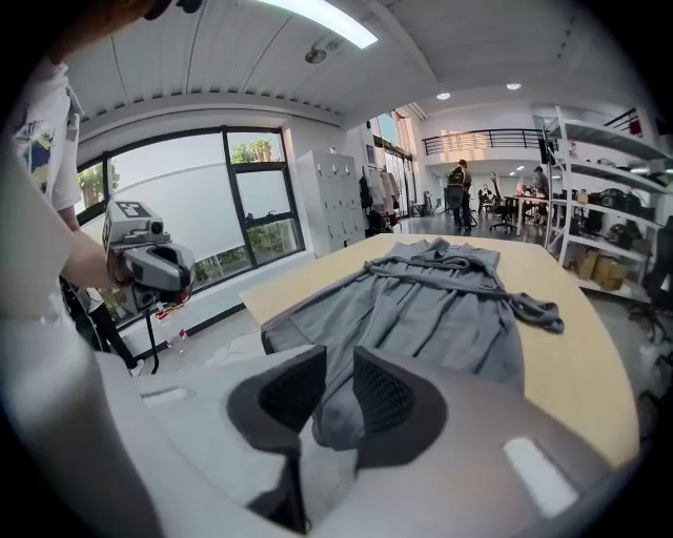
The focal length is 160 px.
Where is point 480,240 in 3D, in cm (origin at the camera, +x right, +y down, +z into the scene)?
(75.0, -14.5, 66.5)

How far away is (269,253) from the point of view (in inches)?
96.32

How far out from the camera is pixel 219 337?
1.40m

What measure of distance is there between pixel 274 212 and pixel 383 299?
249.6cm

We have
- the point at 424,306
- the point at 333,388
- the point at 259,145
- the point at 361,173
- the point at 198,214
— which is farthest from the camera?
the point at 361,173

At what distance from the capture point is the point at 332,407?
0.16 meters

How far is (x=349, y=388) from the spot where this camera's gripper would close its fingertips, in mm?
130

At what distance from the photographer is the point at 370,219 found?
11.102 ft

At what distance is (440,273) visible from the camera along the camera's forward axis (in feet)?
1.35

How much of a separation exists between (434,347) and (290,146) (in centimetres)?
289.4

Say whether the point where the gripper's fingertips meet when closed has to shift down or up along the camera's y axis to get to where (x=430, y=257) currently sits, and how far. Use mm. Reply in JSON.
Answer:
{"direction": "up", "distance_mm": 85}

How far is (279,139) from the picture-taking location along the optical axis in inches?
83.54

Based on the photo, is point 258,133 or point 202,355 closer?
point 202,355

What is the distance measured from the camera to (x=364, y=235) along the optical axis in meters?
2.83

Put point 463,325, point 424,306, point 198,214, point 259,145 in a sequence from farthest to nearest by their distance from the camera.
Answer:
point 259,145, point 198,214, point 424,306, point 463,325

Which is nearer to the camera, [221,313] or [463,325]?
[463,325]

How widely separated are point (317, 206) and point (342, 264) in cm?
177.9

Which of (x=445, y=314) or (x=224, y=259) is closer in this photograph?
(x=445, y=314)

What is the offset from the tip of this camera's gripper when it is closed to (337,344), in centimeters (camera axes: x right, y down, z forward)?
(0.5, 7.6, 14.5)

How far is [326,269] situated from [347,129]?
348.8 cm

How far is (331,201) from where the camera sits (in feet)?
7.24

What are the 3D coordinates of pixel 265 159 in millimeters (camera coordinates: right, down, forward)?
(-1137, -1705, 2076)

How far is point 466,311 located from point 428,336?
0.10 metres

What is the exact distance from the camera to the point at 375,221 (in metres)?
3.35

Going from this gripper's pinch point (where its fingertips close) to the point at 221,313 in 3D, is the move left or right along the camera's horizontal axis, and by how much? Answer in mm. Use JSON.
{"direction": "left", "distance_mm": 1479}

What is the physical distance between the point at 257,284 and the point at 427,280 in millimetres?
2149

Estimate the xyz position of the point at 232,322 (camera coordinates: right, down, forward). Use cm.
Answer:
(-127.6, 66.5, 166.6)
